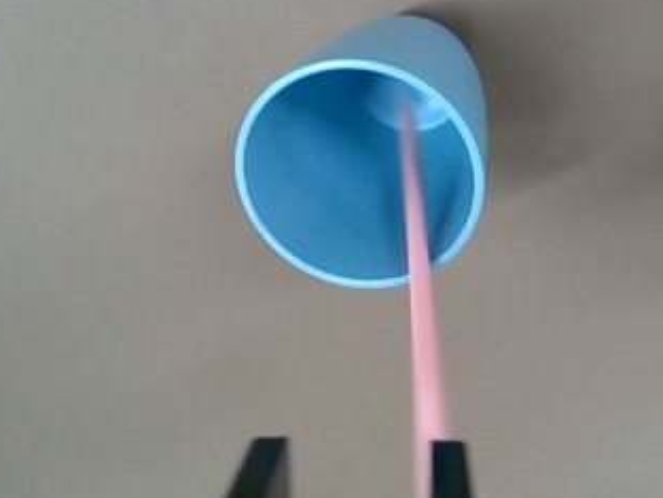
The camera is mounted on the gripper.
**For the chopstick at (422, 304) and pixel (613, 306), which is farther from the camera?
(a) the chopstick at (422, 304)
(b) pixel (613, 306)**
b

**Tell me the distance between the camera and pixel (231, 323).
(a) 0.26 m
(b) 0.43 m**
b

**Measure the straight-line distance from pixel (168, 166) to the chopstick at (422, 304).
(a) 0.18 m
(b) 0.39 m
(c) 0.09 m**
a

**Which of pixel (168, 166) or pixel (375, 1) is the shorter distance from the camera?
(a) pixel (375, 1)
(b) pixel (168, 166)**
a

**Give me the range from the camera to pixel (653, 329).
(a) 0.23 m
(b) 0.37 m**
b

**Estimate the camera's range to pixel (562, 393).
(a) 0.40 m
(b) 0.19 m**
a

**how far apart pixel (407, 104) and pixel (231, 323)
(a) 0.16 m
(b) 0.34 m
(c) 0.23 m
(d) 0.51 m**
a

